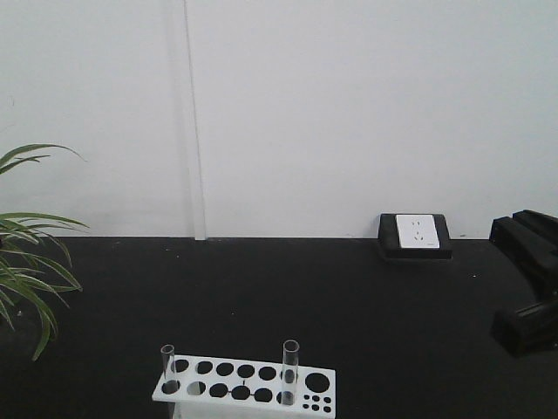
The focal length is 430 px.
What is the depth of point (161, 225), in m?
1.046
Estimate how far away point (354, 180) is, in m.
0.986
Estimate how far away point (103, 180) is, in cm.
100.9
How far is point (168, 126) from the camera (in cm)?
94.3
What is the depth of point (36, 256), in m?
0.828
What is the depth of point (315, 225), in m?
1.037
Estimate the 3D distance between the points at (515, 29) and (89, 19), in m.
0.843
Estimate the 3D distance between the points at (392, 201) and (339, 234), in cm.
14.8
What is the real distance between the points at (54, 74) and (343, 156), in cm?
64.0
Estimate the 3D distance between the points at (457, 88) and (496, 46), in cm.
10.6
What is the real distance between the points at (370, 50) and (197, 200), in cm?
49.9
